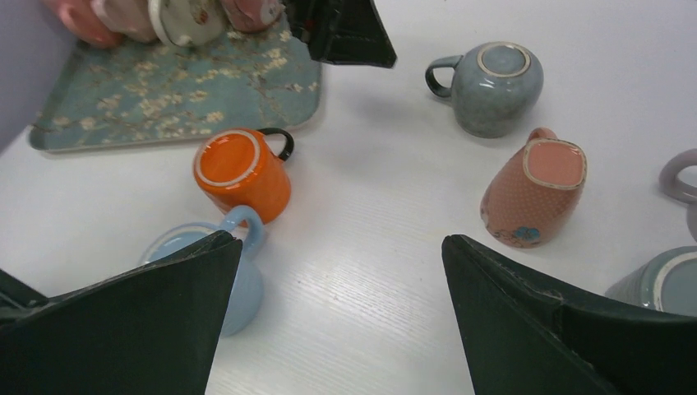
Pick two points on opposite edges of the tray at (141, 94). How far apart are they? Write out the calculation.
Physical size ≈ 44.2 cm
Edge pixels: (46, 102), (321, 68)
Size in pixels = √((321 - 46)² + (102 - 68)²) = 277 px
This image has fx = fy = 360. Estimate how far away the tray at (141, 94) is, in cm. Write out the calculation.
Depth = focal length · physical size / size in pixels = 360 · 44.2 / 277 = 57.4 cm
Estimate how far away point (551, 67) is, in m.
0.466
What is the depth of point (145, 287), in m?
0.084
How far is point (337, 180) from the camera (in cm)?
43.2
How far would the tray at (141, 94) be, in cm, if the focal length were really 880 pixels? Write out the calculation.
Depth = focal length · physical size / size in pixels = 880 · 44.2 / 277 = 140.4 cm
